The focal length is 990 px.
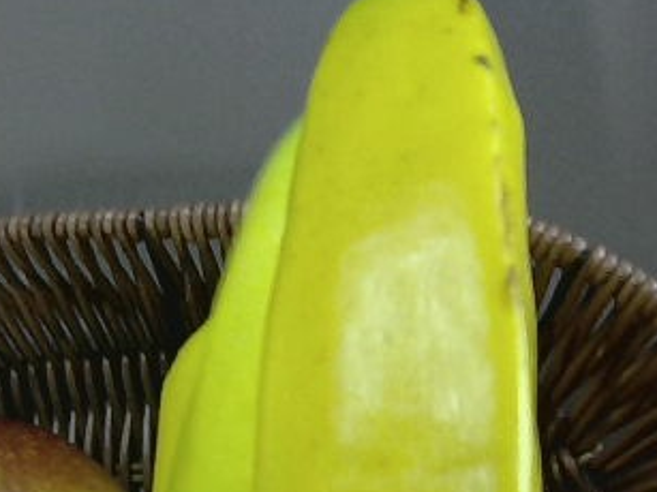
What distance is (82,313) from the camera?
0.276m

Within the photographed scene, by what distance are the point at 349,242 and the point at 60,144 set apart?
0.190 m

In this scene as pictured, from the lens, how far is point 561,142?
0.888 feet

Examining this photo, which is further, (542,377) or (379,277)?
(542,377)

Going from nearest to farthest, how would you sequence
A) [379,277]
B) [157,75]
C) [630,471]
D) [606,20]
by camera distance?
[379,277], [630,471], [606,20], [157,75]

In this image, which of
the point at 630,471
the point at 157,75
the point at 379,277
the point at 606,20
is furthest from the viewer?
the point at 157,75

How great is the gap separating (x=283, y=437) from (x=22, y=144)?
203 mm

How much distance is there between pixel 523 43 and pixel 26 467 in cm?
17.3

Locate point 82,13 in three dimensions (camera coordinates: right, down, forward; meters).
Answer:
(-0.075, -0.071, 0.304)

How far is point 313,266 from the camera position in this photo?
0.137 m

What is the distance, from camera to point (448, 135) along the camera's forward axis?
136 millimetres

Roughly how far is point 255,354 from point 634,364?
0.101 metres

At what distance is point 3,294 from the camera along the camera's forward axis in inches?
10.73

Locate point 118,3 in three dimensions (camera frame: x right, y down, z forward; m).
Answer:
(-0.064, -0.074, 0.302)

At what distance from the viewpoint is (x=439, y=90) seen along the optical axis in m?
0.140

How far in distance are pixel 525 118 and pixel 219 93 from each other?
0.089 meters

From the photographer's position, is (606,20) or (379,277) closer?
(379,277)

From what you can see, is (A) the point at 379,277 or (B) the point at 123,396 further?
(B) the point at 123,396

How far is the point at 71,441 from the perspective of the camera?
0.285 m

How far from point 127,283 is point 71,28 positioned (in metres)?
0.089

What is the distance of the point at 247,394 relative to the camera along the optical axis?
18.0 centimetres

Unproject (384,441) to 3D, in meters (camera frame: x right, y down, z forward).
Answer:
(0.007, 0.024, 0.122)

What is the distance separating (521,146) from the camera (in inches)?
5.69
